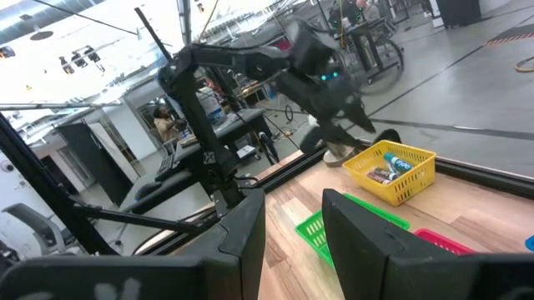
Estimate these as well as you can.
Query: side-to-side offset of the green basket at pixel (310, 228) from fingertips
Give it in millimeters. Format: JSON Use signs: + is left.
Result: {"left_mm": -62}
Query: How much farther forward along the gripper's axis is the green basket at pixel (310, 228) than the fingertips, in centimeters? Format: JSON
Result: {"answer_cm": 29.5}
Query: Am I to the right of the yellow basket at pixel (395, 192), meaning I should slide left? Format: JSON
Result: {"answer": false}
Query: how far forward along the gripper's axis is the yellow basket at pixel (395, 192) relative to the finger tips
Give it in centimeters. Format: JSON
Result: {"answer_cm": 30.9}
